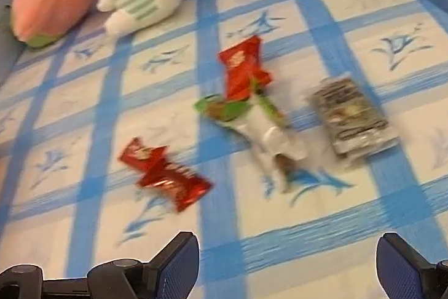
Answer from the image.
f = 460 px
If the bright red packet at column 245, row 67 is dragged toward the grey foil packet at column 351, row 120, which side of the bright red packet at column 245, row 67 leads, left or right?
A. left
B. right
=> B.
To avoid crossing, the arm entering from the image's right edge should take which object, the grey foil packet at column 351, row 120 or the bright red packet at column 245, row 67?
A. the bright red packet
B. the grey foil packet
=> B.
